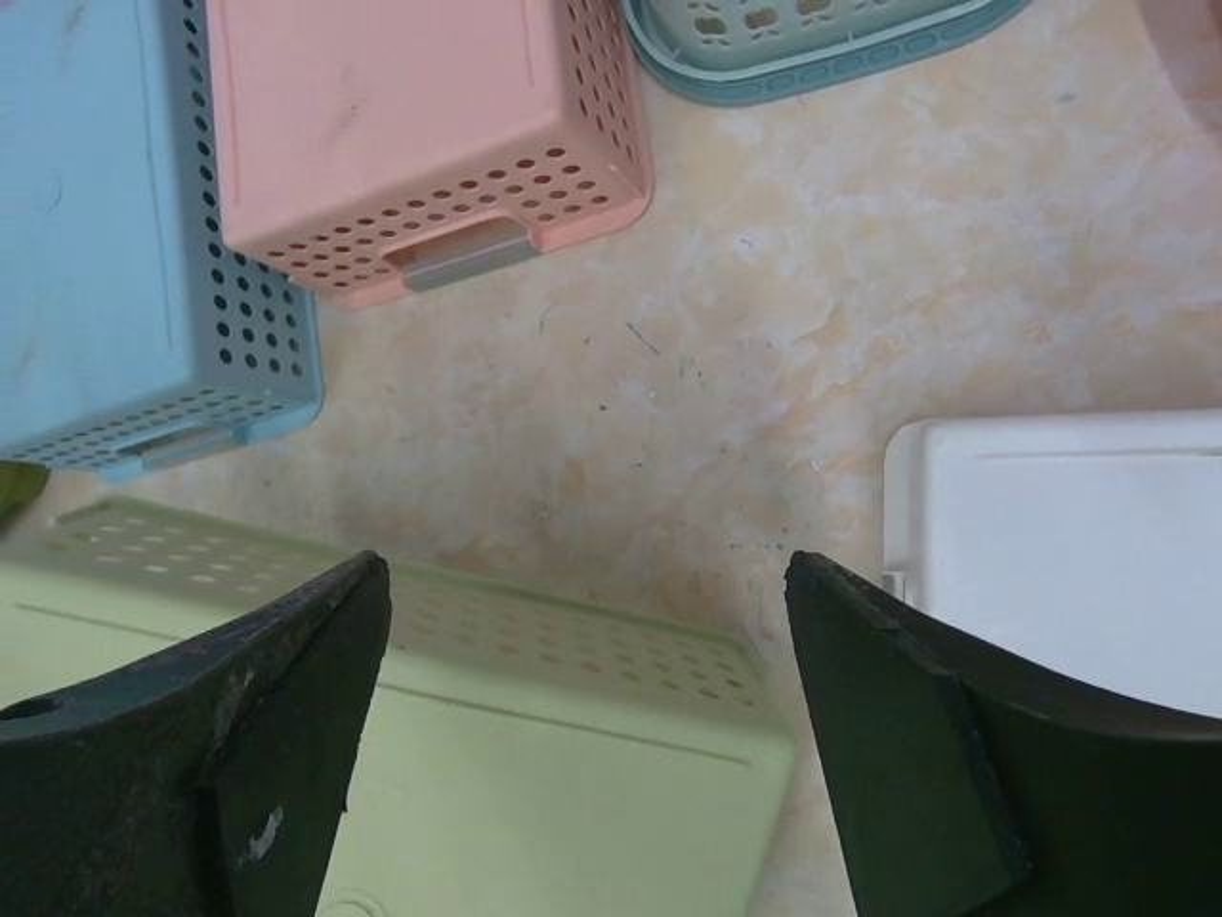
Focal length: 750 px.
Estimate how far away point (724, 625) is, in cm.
34.4
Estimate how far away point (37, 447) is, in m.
0.438
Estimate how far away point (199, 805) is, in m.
0.077
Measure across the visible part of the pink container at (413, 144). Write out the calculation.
Physical size ≈ 21.3 cm
Edge pixels: (218, 153), (648, 153)
Apparent size = 648 - 218 = 430 px
